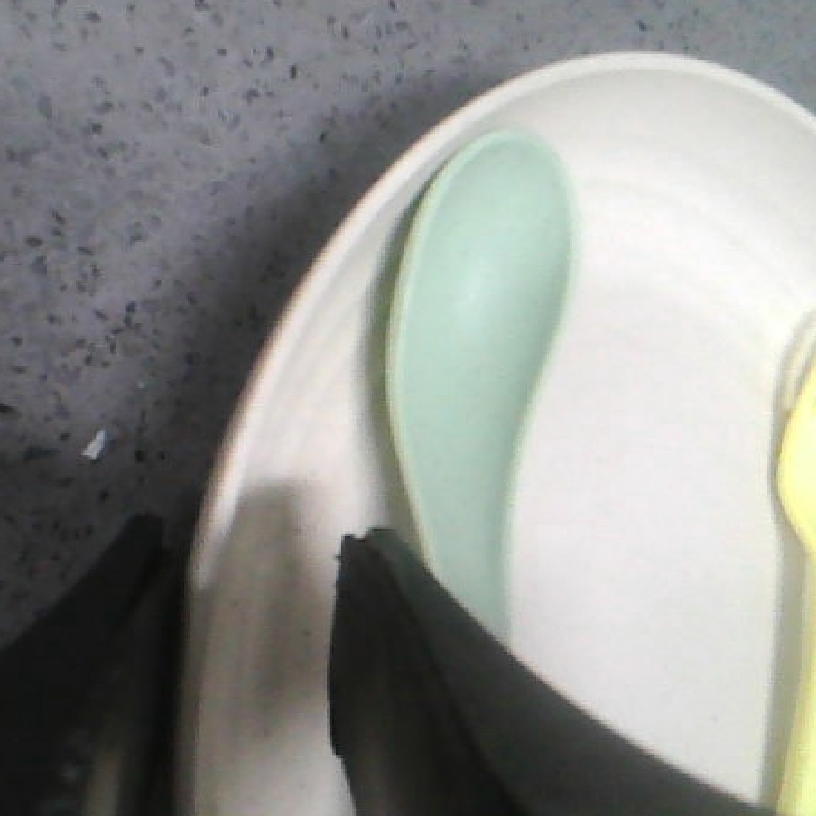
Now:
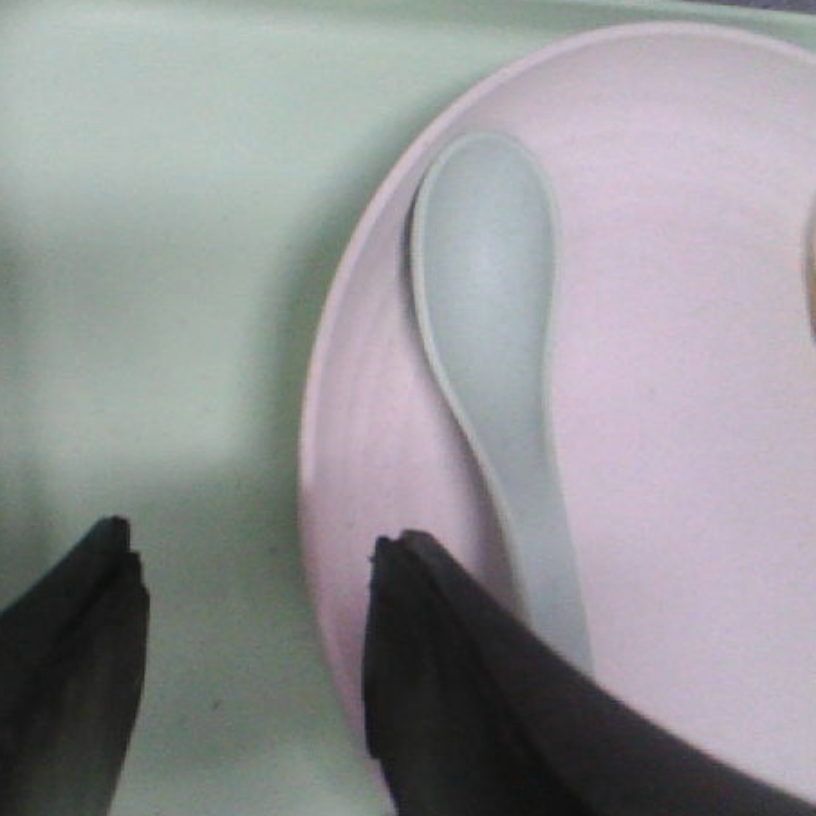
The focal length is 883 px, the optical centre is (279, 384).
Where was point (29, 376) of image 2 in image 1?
out of view
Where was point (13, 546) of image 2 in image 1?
out of view
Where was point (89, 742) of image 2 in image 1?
on the gripper
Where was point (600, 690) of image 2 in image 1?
on the gripper
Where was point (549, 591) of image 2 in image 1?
out of view
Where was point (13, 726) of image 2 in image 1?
on the gripper
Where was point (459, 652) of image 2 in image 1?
on the gripper
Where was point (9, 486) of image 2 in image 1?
out of view
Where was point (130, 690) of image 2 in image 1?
on the gripper
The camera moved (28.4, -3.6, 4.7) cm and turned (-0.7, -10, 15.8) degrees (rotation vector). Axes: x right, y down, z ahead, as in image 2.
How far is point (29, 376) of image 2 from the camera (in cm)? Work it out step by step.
Match in image 1: out of view, so can't triangulate
Depth by eye ≈ 17.1 cm
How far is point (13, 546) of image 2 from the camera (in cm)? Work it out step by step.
Match in image 1: out of view, so can't triangulate
Depth by eye ≈ 16.3 cm
